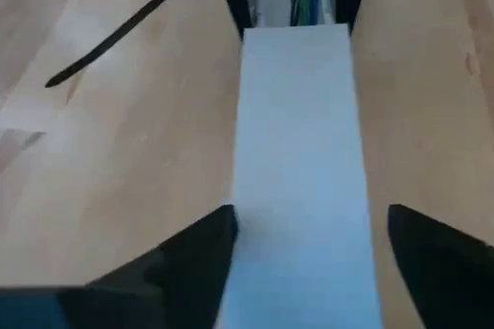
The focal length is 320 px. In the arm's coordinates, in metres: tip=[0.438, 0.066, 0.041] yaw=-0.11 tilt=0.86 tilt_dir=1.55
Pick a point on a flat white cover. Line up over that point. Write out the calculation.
Flat white cover: pixel (299, 142)
Going straight down, the gripper lands at: (314, 225)
Gap right in the image ~ -0.005 m
Gap up in the image ~ 0.033 m
Image right, in the arm's axes = (cos(yaw), sin(yaw)) = (cos(-0.11), sin(-0.11)) = (0.994, -0.110)
Image up, in the arm's axes = (-sin(yaw), cos(yaw)) = (0.110, 0.994)
Move = gap right * image right + gap up * image up = -0.005 * (0.994, -0.110) + 0.033 * (0.110, 0.994) = (-0.001, 0.033) m
Goal = tip + move = (0.438, 0.066) + (-0.001, 0.033) = (0.437, 0.099) m
Distance to move = sqrt((-0.001)**2 + 0.033**2) = 0.033 m
Already lined up (within 0.02 m)? 0.033 >= 0.02, so no
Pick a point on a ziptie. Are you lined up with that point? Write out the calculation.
Ziptie: pixel (101, 45)
Going straight down, the gripper lands at: (314, 225)
Gap right in the image ~ -0.150 m
Gap up in the image ~ 0.153 m
Image right, in the arm's axes = (cos(yaw), sin(yaw)) = (cos(-0.11), sin(-0.11)) = (0.994, -0.110)
Image up, in the arm's axes = (-sin(yaw), cos(yaw)) = (0.110, 0.994)
Move = gap right * image right + gap up * image up = -0.150 * (0.994, -0.110) + 0.153 * (0.110, 0.994) = (-0.132, 0.169) m
Goal = tip + move = (0.438, 0.066) + (-0.132, 0.169) = (0.306, 0.235) m
Distance to move = sqrt((-0.132)**2 + 0.169**2) = 0.214 m
Lined up (within 0.02 m)? 0.214 >= 0.02, so no
